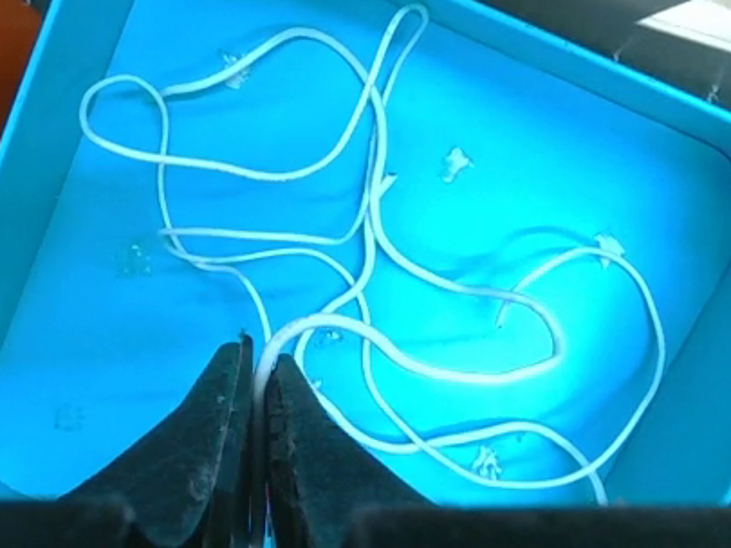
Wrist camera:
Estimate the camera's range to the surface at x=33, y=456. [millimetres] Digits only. 237
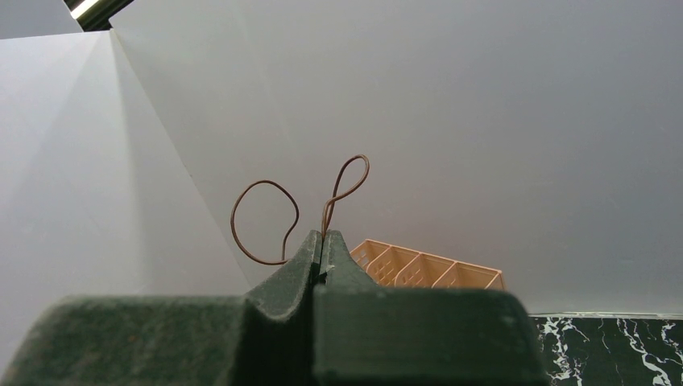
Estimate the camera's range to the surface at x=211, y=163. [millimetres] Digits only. 1012
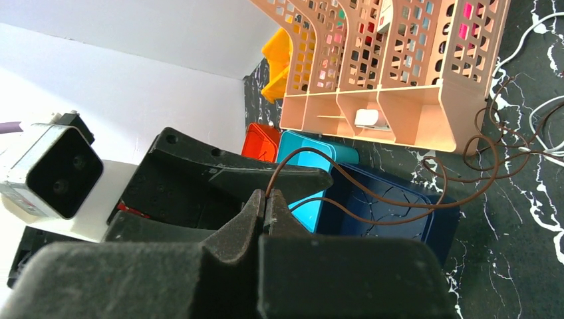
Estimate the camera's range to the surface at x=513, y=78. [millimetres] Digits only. 307
